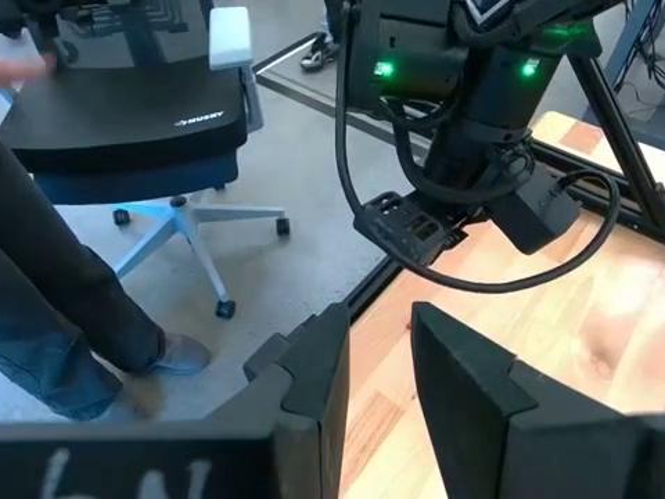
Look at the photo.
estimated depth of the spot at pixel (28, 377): 91.9 cm
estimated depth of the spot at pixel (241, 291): 150.5 cm
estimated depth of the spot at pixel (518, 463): 6.0 cm
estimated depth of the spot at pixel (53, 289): 94.4 cm
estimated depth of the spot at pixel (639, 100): 197.1 cm
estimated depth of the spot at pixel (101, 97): 116.0 cm
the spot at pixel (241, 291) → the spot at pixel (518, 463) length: 148.5 cm
